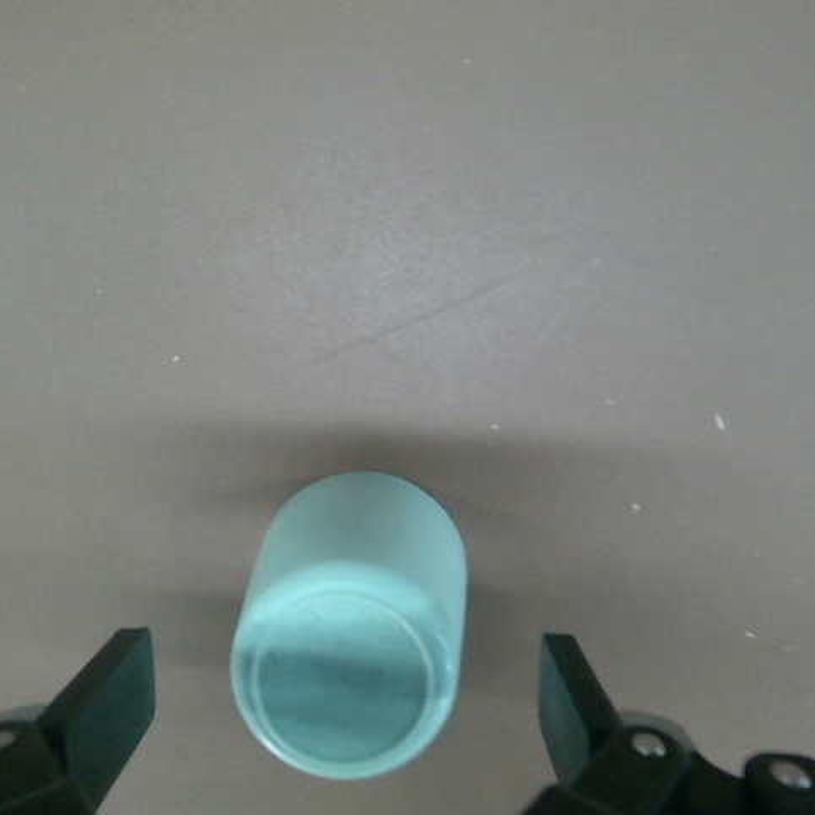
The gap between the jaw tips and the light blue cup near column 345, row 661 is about 0.3 in.
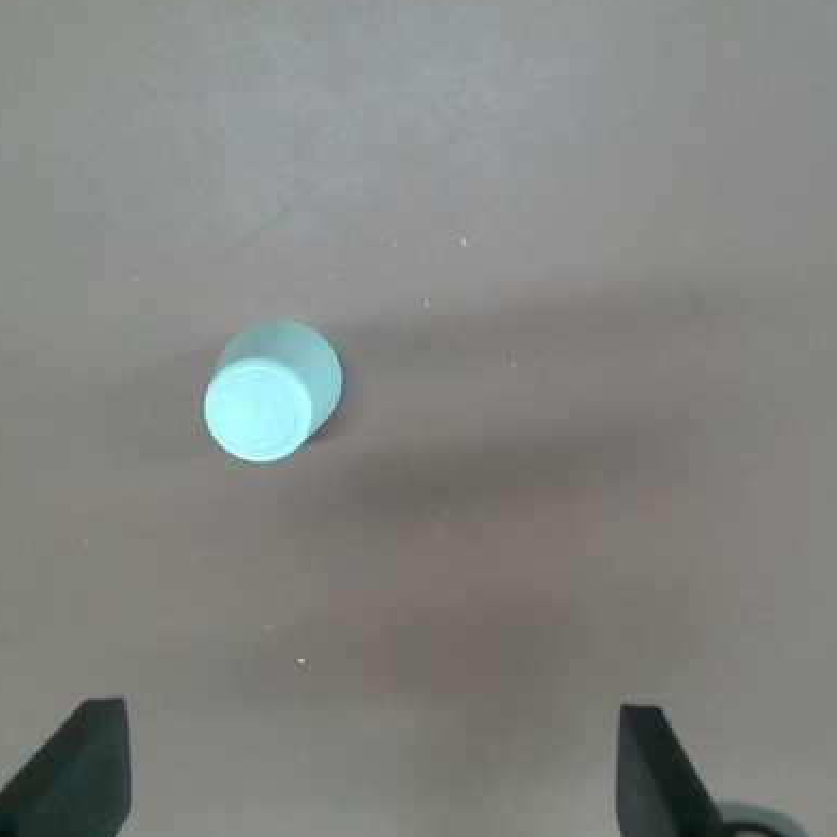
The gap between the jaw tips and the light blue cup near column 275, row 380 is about 11.2 in.
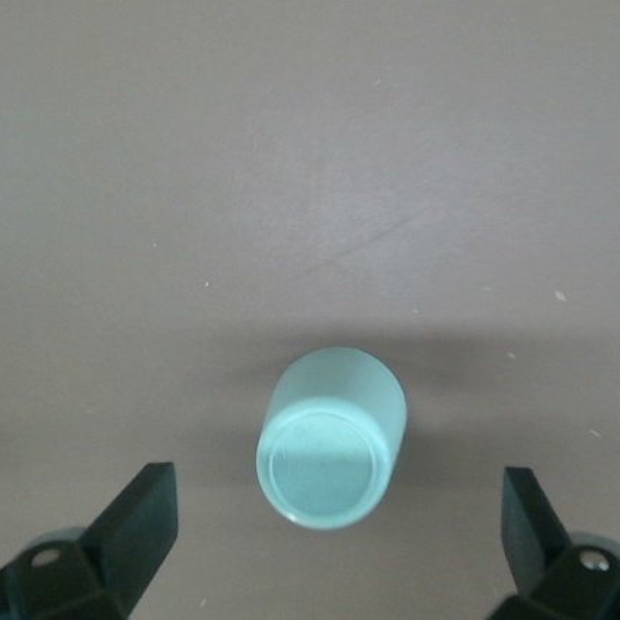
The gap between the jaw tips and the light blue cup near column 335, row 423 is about 2.5 in.
